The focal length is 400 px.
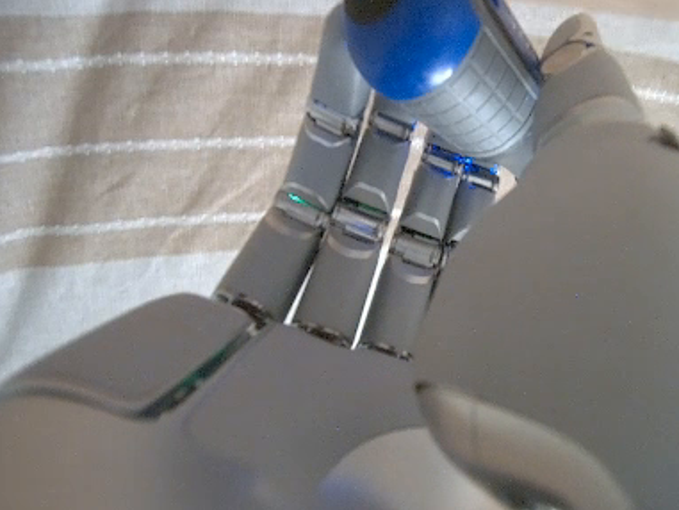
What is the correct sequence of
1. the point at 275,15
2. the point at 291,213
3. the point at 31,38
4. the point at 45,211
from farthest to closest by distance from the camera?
the point at 45,211, the point at 31,38, the point at 275,15, the point at 291,213

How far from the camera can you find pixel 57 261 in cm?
57.2

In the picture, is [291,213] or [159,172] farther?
[159,172]

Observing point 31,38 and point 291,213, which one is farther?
point 31,38

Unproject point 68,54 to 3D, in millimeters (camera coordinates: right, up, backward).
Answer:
(-270, 193, -491)

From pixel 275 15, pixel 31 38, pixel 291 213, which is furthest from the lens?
pixel 31 38

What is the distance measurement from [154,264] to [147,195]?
0.080 meters

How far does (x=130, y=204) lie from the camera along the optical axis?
1.761 ft

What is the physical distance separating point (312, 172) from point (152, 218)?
473 mm

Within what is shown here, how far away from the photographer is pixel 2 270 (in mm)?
586

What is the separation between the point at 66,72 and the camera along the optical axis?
497mm

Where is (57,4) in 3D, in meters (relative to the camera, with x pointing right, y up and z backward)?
(-0.264, 0.226, -0.464)

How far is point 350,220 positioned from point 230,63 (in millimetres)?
414

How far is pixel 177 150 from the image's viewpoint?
0.510 m

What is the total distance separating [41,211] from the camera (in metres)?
0.555

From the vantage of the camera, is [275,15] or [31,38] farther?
[31,38]

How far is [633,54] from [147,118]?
21.59 inches

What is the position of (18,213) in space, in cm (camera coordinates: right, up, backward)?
(-35.6, 4.5, -55.9)

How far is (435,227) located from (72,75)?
20.26 inches

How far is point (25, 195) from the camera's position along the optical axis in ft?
1.806

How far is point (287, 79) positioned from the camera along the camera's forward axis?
0.467 metres

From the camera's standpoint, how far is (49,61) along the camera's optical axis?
49.5 centimetres

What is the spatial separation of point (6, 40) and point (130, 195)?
16.9 centimetres
